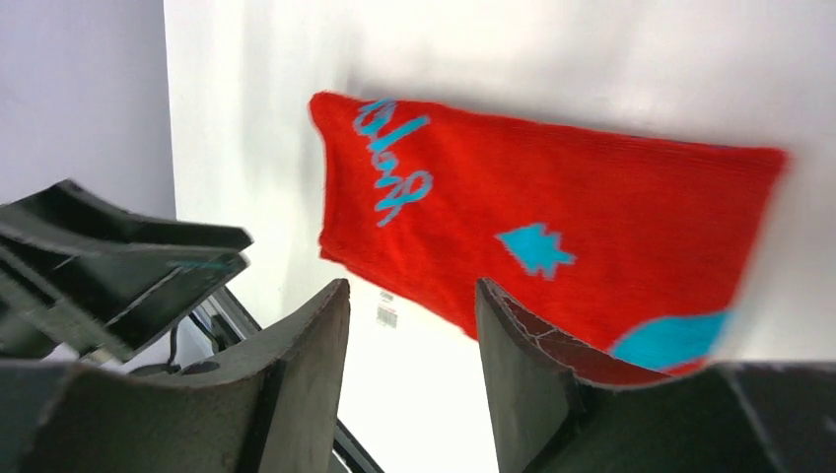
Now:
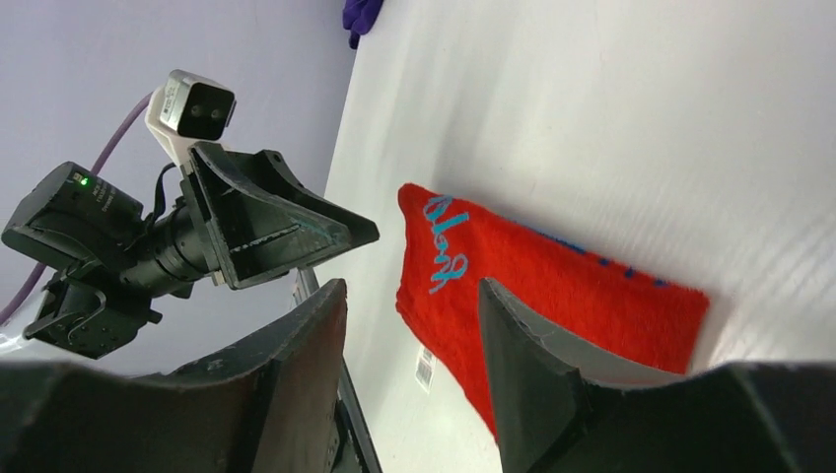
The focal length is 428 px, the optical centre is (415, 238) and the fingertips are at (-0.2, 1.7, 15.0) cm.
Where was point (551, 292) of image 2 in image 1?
[573, 187]
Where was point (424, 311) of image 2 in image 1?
[374, 249]
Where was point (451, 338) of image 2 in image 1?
[423, 274]
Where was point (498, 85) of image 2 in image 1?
out of view
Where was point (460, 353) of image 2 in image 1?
[441, 287]
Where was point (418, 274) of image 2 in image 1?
[354, 207]
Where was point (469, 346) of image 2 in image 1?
[452, 276]
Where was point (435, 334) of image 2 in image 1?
[399, 273]
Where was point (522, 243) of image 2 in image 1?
[515, 140]
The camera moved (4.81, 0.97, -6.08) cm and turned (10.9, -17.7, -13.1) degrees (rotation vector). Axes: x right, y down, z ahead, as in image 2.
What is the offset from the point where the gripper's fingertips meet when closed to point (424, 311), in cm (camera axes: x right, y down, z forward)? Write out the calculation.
In image 1: (374, 249)
Lens distortion: small
Corrected for the turn = (374, 249) rotated by (-10.9, 17.7, 13.1) degrees = (496, 338)
Disparity in x = 496 − 424 = 72 px
Pixels from centre = 496 − 415 = 81 px
Depth = (focal length × move right − pixels from centre × move ahead) / disparity = (428 × 4.81 − 81 × (-6.08)) / 72 = (2058.68 − (-492.48)) / 72 = 2551.16 / 72 = 35.4 cm
Right of the camera = (x − centre x) × depth / focal length = (424 − 415) × 35.4 / 428 = 0.7 cm
Down from the camera = (y − centre y) × depth / focal length = (311 − 238) × 35.4 / 428 = 6.0 cm
From the fingertips = (right, down, depth) − fingertips = (0.7, 6.0, 35.4) − (-0.2, 1.7, 15.0) = (0.9, 4.3, 20.4) cm
Between the fingers? no
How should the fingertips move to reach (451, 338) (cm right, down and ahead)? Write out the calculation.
In image 1: (423, 274)
Lens distortion: small
Corrected for the turn = (423, 274) rotated by (-10.9, 17.7, 13.1) degrees = (543, 380)
Disparity in x = 543 − 451 = 92 px
Pixels from centre = 543 − 415 = 128 px
Depth = (focal length × move right − pixels from centre × move ahead) / disparity = (428 × 4.81 − 128 × (-6.08)) / 92 = (2058.68 − (-778.24)) / 92 = 2836.92 / 92 = 30.8 cm
Right of the camera = (x − centre x) × depth / focal length = (451 − 415) × 30.8 / 428 = 2.6 cm
Down from the camera = (y − centre y) × depth / focal length = (338 − 238) × 30.8 / 428 = 7.2 cm
From the fingertips = (right, down, depth) − fingertips = (2.6, 7.2, 30.8) − (-0.2, 1.7, 15.0) = (2.8, 5.5, 15.8) cm
Between the fingers? no
